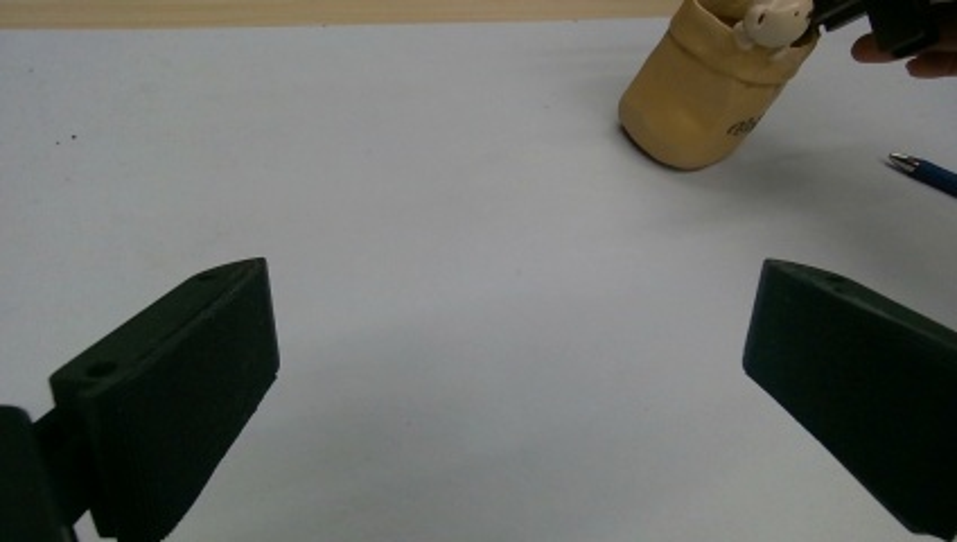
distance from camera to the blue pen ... 325 mm
